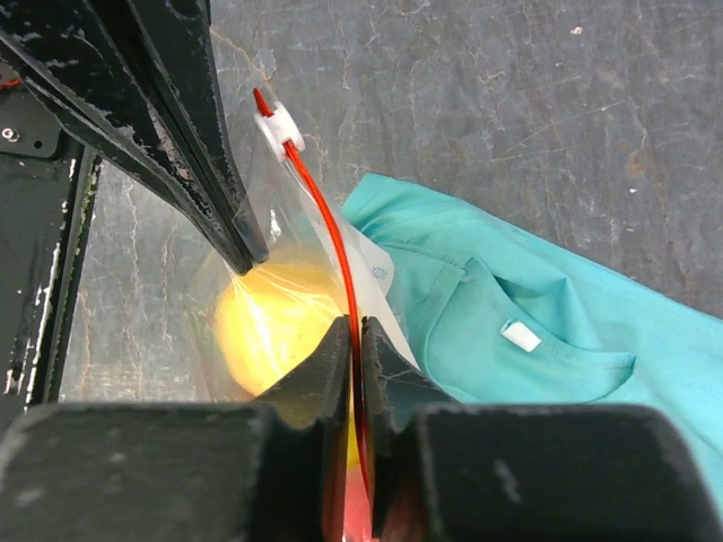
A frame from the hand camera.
Tell me if the point at column 181, row 52 is beyond 7.9 cm from the camera. Return a boolean.
Answer:
true
camera to the white slider at pixel column 277, row 121 distance pls
Give it in cm.
Answer:
Approximately 12.3 cm.
How far do you reckon the white slider at pixel column 277, row 121 is from the point at column 20, row 132 (cm)?
Answer:
Approximately 34.0 cm.
